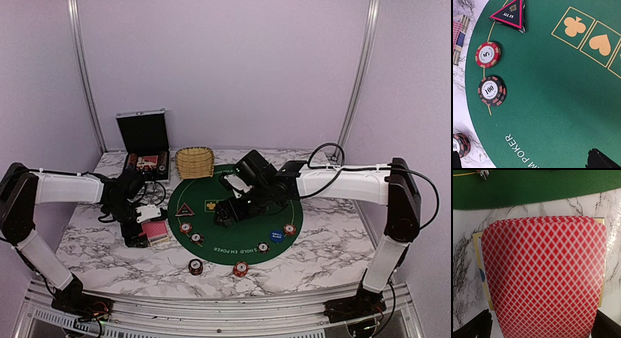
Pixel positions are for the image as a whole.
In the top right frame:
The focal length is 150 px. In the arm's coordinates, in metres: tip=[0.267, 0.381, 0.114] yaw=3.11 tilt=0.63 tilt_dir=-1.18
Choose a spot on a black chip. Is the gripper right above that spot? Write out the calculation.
Black chip: at (491, 90)
Where the gripper would land: (545, 133)
Error right in the picture ≈ -0.075 m
Error up in the picture ≈ 0.059 m
Picture right, in the arm's axes = (cos(yaw), sin(yaw)) = (cos(3.11), sin(3.11)) = (-1.000, 0.032)
Picture up, in the arm's axes = (-sin(yaw), cos(yaw)) = (-0.032, -1.000)
Move = error right × picture right + error up × picture up = -0.075 × (-1.000, 0.032) + 0.059 × (-0.032, -1.000) = (0.073, -0.061) m
New position = tip + move = (0.267, 0.381) + (0.073, -0.061) = (0.340, 0.320) m
Distance to move = √(0.073² + (-0.061)²) = 0.095 m
Lined up (within 0.02 m)? 0.095 ≥ 0.02, so no
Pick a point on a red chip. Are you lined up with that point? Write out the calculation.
Red chip: at (487, 55)
Where the gripper would land: (545, 133)
Error right in the picture ≈ -0.082 m
Error up in the picture ≈ 0.110 m
Picture right, in the arm's axes = (cos(yaw), sin(yaw)) = (cos(3.11), sin(3.11)) = (-1.000, 0.032)
Picture up, in the arm's axes = (-sin(yaw), cos(yaw)) = (-0.032, -1.000)
Move = error right × picture right + error up × picture up = -0.082 × (-1.000, 0.032) + 0.110 × (-0.032, -1.000) = (0.078, -0.113) m
New position = tip + move = (0.267, 0.381) + (0.078, -0.113) = (0.345, 0.268) m
Distance to move = √(0.078² + (-0.113)²) = 0.137 m
Lined up (within 0.02 m)? 0.137 ≥ 0.02, so no
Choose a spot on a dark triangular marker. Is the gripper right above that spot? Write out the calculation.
Dark triangular marker: at (508, 15)
Where the gripper would land: (545, 133)
Error right in the picture ≈ -0.047 m
Error up in the picture ≈ 0.172 m
Picture right, in the arm's axes = (cos(yaw), sin(yaw)) = (cos(3.11), sin(3.11)) = (-1.000, 0.032)
Picture up, in the arm's axes = (-sin(yaw), cos(yaw)) = (-0.032, -1.000)
Move = error right × picture right + error up × picture up = -0.047 × (-1.000, 0.032) + 0.172 × (-0.032, -1.000) = (0.041, -0.174) m
New position = tip + move = (0.267, 0.381) + (0.041, -0.174) = (0.308, 0.207) m
Distance to move = √(0.041² + (-0.174)²) = 0.179 m
Lined up (within 0.02 m)? 0.179 ≥ 0.02, so no
